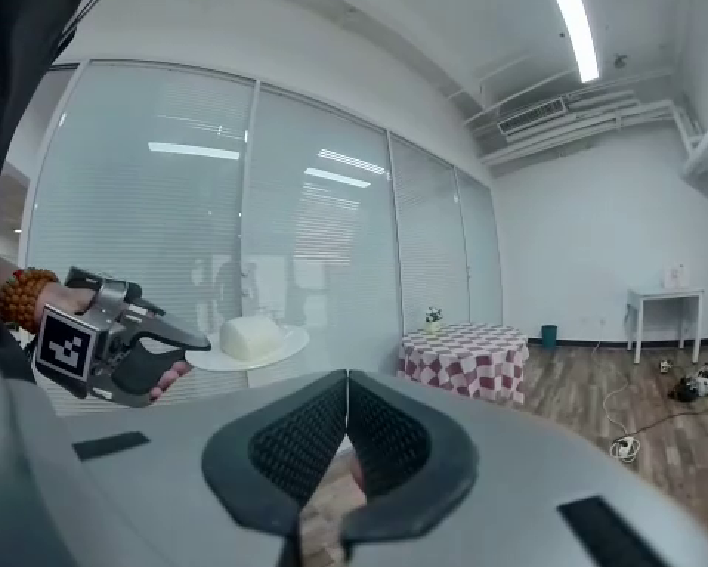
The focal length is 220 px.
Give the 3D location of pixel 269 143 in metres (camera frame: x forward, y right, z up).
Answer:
(1.134, -0.504, 0.826)

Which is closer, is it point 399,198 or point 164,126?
point 164,126

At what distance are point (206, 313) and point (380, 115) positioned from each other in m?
2.029

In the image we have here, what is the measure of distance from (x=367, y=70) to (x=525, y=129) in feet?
7.278

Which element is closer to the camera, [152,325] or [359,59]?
[152,325]

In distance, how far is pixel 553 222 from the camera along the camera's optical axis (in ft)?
8.202

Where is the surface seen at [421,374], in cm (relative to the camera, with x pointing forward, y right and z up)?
(121.4, 38.6, -52.3)

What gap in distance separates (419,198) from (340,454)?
210.7cm

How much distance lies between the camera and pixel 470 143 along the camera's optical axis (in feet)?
8.990

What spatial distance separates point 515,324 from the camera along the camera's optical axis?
301.0 cm

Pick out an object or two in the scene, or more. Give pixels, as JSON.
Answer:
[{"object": "small white table", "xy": [668, 293]}, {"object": "plate", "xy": [290, 341]}]

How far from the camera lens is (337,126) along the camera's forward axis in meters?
1.419

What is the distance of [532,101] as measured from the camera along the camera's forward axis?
6.407ft

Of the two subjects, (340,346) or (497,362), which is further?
(340,346)

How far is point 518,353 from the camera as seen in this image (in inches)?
41.29

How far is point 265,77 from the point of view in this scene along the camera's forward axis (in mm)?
1069

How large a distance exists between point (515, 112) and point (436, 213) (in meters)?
1.907

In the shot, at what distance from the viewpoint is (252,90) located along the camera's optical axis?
1042mm
